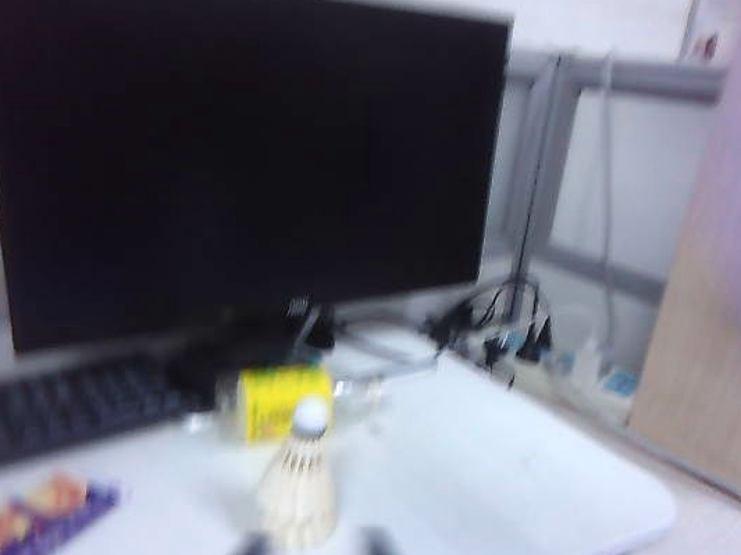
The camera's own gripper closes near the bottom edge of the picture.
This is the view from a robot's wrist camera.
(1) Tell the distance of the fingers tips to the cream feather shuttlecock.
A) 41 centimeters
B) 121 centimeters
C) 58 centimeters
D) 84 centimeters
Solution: A
